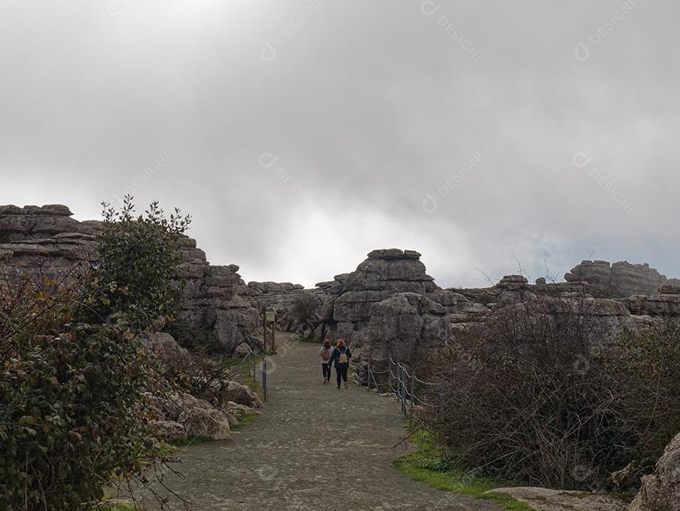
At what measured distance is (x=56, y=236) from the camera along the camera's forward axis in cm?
3035

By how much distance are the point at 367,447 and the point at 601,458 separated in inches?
203

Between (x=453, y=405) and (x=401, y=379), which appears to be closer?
(x=453, y=405)

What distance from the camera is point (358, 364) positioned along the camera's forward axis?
1199 inches

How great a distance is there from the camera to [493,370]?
1180 cm

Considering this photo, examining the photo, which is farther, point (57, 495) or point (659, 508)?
point (659, 508)

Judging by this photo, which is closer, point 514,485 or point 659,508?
point 659,508

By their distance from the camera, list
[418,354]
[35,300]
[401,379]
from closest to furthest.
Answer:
1. [35,300]
2. [401,379]
3. [418,354]

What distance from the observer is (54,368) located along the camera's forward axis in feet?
17.1

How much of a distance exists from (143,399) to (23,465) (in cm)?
134

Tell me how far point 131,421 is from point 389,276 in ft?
130

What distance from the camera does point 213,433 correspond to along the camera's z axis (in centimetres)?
1486

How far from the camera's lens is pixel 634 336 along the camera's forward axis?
11.7m

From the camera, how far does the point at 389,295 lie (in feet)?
142

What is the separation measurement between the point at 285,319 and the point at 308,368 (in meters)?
22.4

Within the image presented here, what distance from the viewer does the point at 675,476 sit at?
755cm

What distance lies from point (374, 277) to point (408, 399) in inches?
929

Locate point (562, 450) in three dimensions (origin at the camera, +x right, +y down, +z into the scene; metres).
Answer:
(3.66, 3.21, 10.62)

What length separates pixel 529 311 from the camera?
12278 millimetres

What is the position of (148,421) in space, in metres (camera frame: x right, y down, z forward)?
(-1.82, 1.58, 6.32)

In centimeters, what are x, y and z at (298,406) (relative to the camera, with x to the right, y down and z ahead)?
(-129, 471, 2052)

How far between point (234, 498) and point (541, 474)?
504 centimetres

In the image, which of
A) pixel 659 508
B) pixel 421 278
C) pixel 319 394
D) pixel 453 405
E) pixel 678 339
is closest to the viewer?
pixel 659 508
